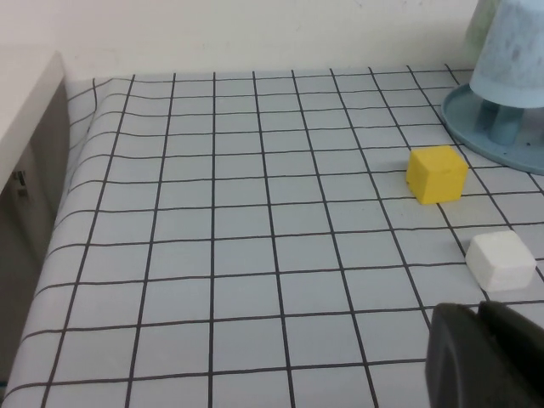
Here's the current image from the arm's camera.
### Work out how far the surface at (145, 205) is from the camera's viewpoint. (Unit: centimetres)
Approx. 47.6 cm

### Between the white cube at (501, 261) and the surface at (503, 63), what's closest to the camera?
The white cube at (501, 261)

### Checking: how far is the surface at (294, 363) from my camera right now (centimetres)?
Approx. 34.8 cm

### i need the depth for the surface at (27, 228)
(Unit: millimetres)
Approx. 664 mm

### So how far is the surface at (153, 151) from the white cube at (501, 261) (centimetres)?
Approx. 35.1 cm

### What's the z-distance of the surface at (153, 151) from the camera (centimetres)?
Approx. 54.7 cm

